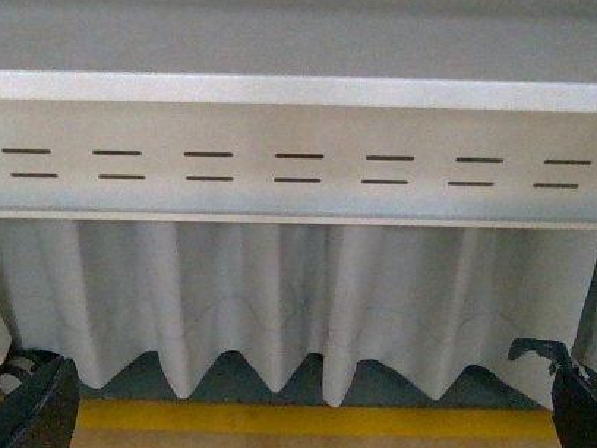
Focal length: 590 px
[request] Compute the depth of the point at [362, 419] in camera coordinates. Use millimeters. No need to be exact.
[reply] 835mm or so.
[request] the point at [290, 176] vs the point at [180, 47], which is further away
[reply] The point at [290, 176] lies farther out.
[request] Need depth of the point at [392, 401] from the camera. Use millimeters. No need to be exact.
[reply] Approximately 861mm.
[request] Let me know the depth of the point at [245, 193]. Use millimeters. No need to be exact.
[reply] Approximately 609mm.
